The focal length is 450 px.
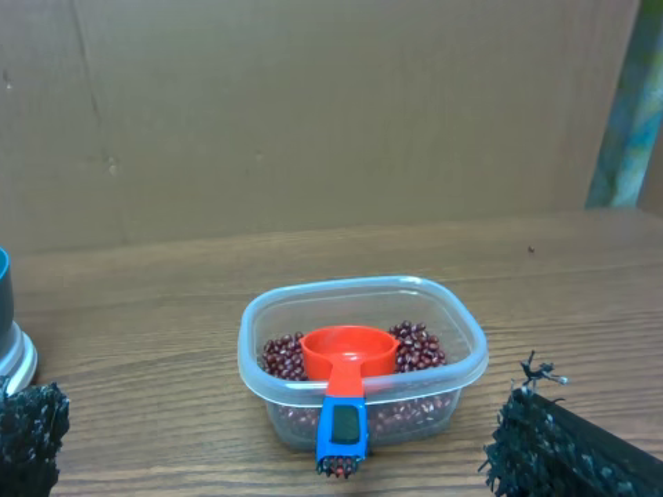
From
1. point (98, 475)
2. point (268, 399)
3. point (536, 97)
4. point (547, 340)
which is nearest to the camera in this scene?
point (268, 399)

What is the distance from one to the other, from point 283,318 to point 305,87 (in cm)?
32.1

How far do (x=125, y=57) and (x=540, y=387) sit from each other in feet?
1.767

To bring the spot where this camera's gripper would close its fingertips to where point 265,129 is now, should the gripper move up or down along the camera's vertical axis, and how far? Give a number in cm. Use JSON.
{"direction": "up", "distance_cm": 18.6}

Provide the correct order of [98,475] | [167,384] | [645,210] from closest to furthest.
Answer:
1. [98,475]
2. [167,384]
3. [645,210]

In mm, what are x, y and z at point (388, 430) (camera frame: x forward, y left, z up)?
(292, -36, -116)

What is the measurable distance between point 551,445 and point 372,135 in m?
0.539

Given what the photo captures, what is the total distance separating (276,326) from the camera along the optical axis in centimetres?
35.0

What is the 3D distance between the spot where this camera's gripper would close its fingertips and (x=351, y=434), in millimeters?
123

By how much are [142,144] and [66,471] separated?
39.2cm

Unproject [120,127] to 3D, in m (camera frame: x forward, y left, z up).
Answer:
(0.535, 0.263, 0.151)

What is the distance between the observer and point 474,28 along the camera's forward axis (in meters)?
0.551

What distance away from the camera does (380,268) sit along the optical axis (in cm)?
53.3

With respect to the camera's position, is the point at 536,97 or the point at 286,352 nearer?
the point at 286,352

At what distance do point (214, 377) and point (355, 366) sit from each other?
0.152m

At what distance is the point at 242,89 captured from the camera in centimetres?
53.8

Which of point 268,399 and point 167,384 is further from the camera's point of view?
point 167,384

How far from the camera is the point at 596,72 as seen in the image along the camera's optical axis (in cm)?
59.8

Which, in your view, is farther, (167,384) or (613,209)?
(613,209)

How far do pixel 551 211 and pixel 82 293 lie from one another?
25.06 inches

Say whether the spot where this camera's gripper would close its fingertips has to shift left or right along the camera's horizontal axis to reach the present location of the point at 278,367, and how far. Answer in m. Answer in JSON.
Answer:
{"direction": "left", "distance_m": 0.029}

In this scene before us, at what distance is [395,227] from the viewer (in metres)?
0.641

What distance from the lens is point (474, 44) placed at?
0.559 meters

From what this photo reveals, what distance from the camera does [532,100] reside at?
1.973 ft

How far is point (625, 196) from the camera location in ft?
2.250

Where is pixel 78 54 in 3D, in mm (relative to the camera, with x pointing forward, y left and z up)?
(491, 295, 226)

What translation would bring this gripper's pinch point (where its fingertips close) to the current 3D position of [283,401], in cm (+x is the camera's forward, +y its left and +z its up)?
(16.2, 1.8, -5.3)
